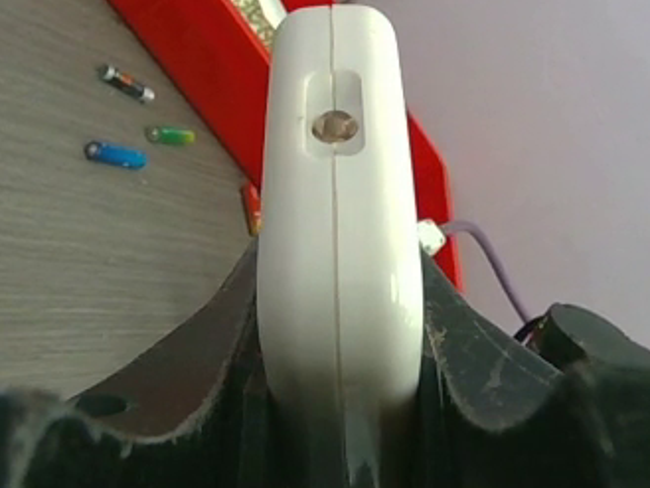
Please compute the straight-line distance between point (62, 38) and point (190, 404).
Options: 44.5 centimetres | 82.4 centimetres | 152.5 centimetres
44.5 centimetres
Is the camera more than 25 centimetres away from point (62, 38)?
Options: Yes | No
Yes
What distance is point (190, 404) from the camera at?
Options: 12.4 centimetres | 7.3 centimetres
7.3 centimetres
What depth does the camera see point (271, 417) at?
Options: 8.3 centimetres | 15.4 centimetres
8.3 centimetres
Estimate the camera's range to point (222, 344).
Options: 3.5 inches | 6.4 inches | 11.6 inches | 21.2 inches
3.5 inches
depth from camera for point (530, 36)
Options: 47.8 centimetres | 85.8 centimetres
85.8 centimetres
